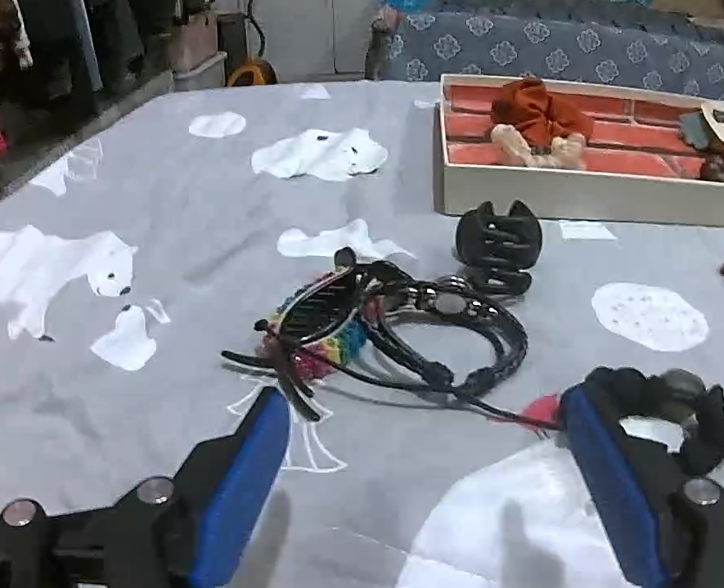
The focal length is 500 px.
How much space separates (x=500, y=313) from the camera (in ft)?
0.73

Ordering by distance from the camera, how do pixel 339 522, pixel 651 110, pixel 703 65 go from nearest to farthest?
pixel 339 522 → pixel 651 110 → pixel 703 65

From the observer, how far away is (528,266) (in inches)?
9.31

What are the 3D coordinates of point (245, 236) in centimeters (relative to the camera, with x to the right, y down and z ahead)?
(-7.1, -3.4, 29.9)

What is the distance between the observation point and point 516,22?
1.33m

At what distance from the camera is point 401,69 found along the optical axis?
143.7cm

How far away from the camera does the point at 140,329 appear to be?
0.24m

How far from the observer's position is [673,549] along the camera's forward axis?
0.06m

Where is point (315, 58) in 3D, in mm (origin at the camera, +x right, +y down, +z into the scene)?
(-368, -1662, 3306)

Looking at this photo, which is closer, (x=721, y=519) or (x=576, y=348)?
(x=721, y=519)

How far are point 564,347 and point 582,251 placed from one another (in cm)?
8.6

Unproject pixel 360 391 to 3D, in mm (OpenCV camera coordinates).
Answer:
(-1, 39, 202)

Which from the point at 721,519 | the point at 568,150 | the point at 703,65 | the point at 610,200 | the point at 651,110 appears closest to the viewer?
the point at 721,519

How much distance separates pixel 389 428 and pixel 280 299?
9.5cm

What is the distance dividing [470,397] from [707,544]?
134mm

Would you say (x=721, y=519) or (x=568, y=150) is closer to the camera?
(x=721, y=519)

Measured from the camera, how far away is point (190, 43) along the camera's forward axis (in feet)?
8.05

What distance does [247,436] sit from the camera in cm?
10.0

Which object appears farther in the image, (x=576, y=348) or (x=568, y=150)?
(x=568, y=150)

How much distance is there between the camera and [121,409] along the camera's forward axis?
19.6 centimetres

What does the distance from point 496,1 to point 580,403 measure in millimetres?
3258

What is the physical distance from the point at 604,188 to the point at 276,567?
10.85 inches

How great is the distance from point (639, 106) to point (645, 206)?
0.25 metres
